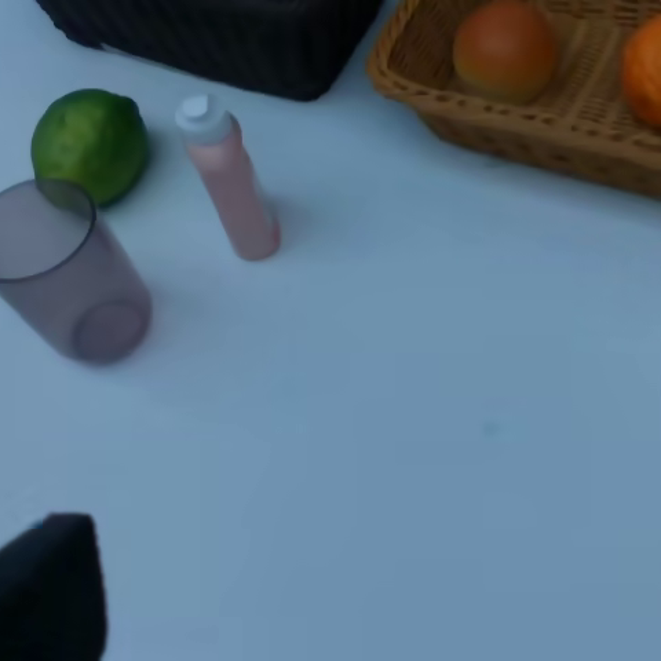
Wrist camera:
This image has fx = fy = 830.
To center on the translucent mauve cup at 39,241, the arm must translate left.
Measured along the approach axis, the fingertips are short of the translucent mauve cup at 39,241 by 35.3cm.
